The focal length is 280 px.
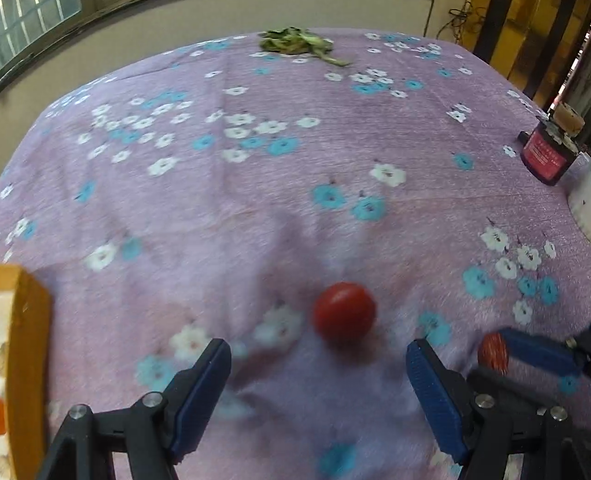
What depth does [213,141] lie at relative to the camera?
0.23 metres

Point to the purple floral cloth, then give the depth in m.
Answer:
[275, 170], 0.207 m

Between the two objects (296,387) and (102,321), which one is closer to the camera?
(296,387)

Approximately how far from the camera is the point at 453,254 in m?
0.17

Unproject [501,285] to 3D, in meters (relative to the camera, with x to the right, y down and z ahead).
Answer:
(0.140, 0.028, 0.154)

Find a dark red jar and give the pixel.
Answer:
(547,156)

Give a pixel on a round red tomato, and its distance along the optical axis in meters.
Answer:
(344, 313), 0.123 meters

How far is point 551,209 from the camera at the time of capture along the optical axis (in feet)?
0.64

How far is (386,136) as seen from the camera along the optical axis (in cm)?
23.3

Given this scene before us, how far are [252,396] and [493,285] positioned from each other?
0.16 m

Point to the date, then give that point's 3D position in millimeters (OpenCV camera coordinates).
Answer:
(492, 354), at (102, 58, 112)

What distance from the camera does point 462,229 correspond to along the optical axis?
0.18 m

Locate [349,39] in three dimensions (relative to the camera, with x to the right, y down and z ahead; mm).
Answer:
(82, -344, 388)

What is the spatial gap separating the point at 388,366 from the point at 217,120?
0.813 feet

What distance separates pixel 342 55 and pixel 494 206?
30.2 centimetres

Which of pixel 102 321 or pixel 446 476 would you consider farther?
pixel 102 321

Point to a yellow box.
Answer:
[26, 341]

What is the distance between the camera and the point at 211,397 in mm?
88

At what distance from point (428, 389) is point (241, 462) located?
0.318 feet

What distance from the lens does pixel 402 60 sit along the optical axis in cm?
34.8

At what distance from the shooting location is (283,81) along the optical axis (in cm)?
29.2

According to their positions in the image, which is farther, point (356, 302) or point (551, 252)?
point (551, 252)
